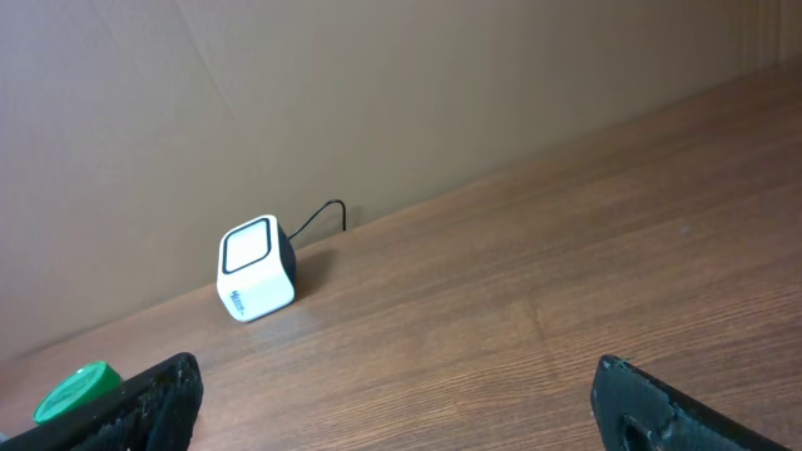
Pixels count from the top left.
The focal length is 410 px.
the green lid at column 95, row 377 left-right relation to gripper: left
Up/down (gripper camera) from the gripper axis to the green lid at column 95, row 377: down
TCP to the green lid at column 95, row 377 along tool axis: 208 mm
